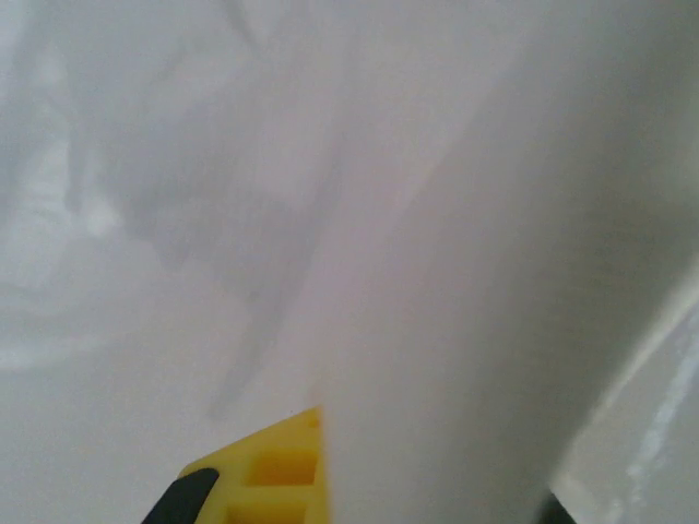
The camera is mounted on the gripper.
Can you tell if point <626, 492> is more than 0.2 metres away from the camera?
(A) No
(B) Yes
A
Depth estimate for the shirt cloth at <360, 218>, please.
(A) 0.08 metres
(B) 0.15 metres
B
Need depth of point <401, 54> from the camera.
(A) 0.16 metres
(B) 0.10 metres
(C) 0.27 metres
A
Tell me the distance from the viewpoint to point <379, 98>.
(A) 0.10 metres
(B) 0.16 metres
B
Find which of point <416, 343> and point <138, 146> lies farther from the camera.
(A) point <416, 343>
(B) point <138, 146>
B
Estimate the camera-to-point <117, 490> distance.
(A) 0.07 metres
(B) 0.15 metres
B
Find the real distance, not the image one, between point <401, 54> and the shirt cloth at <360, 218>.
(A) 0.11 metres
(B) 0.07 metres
B
